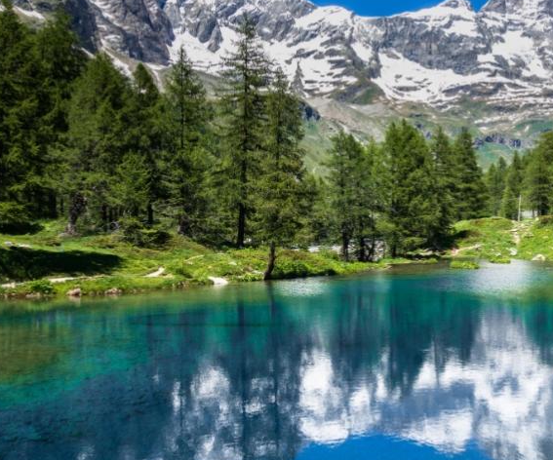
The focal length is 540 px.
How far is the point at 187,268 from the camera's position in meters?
47.8

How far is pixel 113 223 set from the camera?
57629mm

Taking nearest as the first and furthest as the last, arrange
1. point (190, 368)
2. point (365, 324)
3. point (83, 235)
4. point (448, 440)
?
1. point (448, 440)
2. point (190, 368)
3. point (365, 324)
4. point (83, 235)

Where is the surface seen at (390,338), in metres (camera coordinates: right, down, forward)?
(5.38, 5.13, 25.14)

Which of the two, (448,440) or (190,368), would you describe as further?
(190,368)

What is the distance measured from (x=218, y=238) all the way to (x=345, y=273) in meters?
16.0

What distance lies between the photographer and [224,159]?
57.0 meters

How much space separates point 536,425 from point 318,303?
21.9 m

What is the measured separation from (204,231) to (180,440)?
48.2 meters

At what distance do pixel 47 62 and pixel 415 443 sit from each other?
2560 inches

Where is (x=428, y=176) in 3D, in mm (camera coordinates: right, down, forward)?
(21035, -7330, 73808)

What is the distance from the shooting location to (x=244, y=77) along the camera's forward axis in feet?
188

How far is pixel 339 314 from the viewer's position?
31719 millimetres

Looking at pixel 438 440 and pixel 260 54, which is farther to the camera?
pixel 260 54

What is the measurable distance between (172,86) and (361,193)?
25233mm

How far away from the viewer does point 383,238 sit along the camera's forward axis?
6842cm

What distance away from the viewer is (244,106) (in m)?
56.8

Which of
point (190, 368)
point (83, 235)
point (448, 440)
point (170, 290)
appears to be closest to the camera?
point (448, 440)

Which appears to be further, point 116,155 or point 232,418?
point 116,155

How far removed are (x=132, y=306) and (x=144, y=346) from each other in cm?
1122

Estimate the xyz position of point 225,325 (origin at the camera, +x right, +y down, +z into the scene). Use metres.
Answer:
(-2.63, 5.00, 28.72)

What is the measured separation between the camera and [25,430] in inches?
586

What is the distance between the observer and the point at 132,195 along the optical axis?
176 feet
